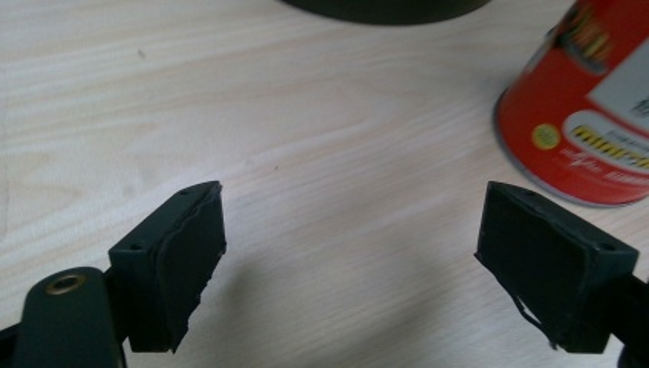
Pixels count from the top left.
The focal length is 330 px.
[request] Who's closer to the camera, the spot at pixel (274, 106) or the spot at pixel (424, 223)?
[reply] The spot at pixel (274, 106) and the spot at pixel (424, 223) differ in depth, and the closer of them is the spot at pixel (424, 223).
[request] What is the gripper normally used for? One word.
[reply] Grasping
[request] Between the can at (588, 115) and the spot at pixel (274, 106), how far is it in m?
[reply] distance from the spot at pixel (274, 106) to the can at (588, 115) is roughly 0.114 m
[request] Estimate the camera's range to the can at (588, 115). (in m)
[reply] The estimated depth of the can at (588, 115) from the camera is 0.105 m.
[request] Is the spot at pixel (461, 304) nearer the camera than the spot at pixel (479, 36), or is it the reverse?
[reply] Between the spot at pixel (479, 36) and the spot at pixel (461, 304), the nearer to the camera turns out to be the spot at pixel (461, 304).
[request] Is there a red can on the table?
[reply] Yes, there is a red can at the right.
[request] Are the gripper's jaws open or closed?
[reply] Open, holding nothing
